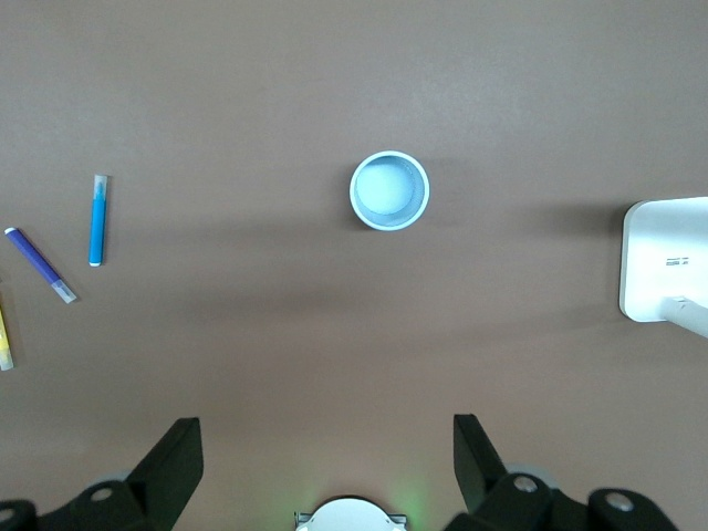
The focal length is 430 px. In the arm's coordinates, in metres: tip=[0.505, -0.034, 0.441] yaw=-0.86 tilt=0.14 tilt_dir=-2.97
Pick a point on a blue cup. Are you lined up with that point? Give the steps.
Blue cup: pixel (389, 190)
Spot straight below the gripper: (369, 234)
Offset right in the picture ≈ 0.029 m
Offset up in the picture ≈ 0.061 m
Picture right, in the arm's axes = (cos(yaw), sin(yaw)) = (cos(-0.86), sin(-0.86)) = (0.652, -0.758)
Picture up, in the arm's axes = (-sin(yaw), cos(yaw)) = (0.758, 0.652)
Move = offset right × picture right + offset up × picture up = 0.029 × (0.652, -0.758) + 0.061 × (0.758, 0.652) = (0.065, 0.018) m
New position = tip + move = (0.505, -0.034) + (0.065, 0.018) = (0.570, -0.016) m
Length of the move = √(0.065² + 0.018²) = 0.067 m
Lined up (within 0.02 m)? 0.067 ≥ 0.02, so no
